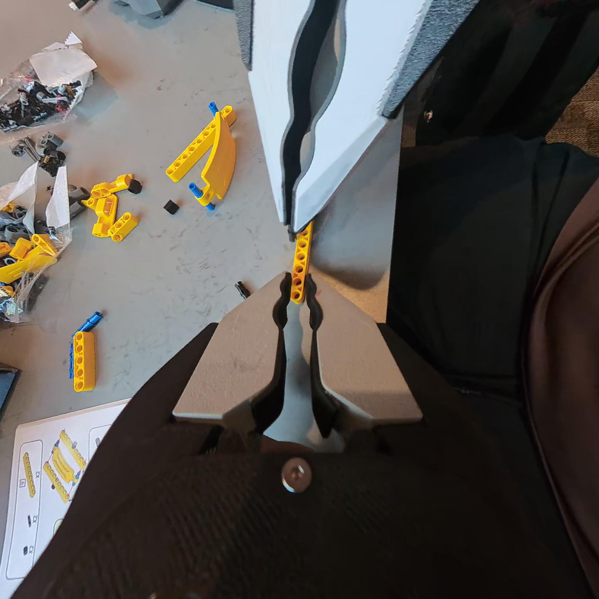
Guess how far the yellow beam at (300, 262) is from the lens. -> approximately 14.8 cm
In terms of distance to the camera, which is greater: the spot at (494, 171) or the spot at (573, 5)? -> the spot at (573, 5)
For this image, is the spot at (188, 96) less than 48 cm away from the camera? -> yes
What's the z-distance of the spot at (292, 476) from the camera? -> approximately 5.2 cm
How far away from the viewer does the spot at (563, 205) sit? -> approximately 21.7 cm
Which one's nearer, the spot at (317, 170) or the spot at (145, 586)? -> the spot at (145, 586)
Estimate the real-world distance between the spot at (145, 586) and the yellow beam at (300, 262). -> approximately 13.1 cm
